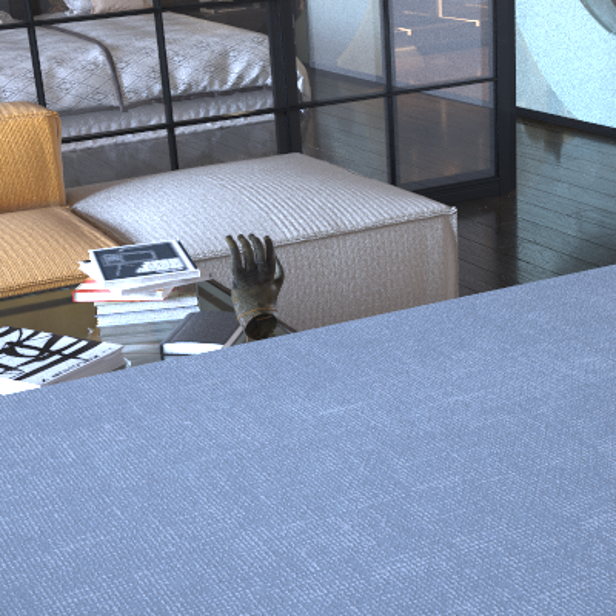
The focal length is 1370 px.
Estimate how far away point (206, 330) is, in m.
2.61
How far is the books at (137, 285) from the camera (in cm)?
283.3
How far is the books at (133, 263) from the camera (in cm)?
282.7
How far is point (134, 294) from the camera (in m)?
2.83
